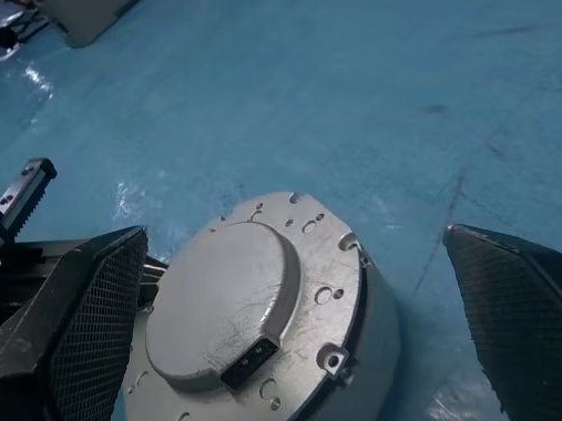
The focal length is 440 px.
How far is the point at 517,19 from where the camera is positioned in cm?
25.3

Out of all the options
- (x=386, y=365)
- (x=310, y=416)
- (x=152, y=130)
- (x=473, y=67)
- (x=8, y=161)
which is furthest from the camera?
(x=8, y=161)

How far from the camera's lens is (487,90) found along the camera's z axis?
0.743 feet

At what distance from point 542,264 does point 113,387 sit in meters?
0.078

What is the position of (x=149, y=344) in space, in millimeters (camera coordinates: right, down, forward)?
(-42, 42, 137)

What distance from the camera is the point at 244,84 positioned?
328 millimetres

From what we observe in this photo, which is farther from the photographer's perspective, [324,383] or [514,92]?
[514,92]

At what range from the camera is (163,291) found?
5.88 inches

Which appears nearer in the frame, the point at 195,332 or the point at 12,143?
the point at 195,332

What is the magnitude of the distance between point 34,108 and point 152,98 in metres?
0.218

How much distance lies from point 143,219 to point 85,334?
206 mm

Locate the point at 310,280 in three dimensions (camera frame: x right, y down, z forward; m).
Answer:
(0.009, 0.021, 0.133)

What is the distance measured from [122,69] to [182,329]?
404 millimetres

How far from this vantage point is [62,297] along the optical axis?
2.61 inches

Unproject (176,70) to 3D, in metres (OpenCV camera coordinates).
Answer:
(-0.097, -0.130, 0.397)

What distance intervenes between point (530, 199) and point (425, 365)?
0.079 meters

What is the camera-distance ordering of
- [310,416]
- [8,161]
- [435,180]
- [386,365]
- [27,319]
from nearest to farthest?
[27,319] → [310,416] → [386,365] → [435,180] → [8,161]

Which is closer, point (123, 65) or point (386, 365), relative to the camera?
point (386, 365)

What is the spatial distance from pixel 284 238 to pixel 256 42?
0.891 feet

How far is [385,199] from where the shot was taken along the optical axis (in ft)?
0.675

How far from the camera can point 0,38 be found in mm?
744

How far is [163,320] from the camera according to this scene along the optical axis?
0.461 ft

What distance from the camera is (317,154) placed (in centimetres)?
24.5
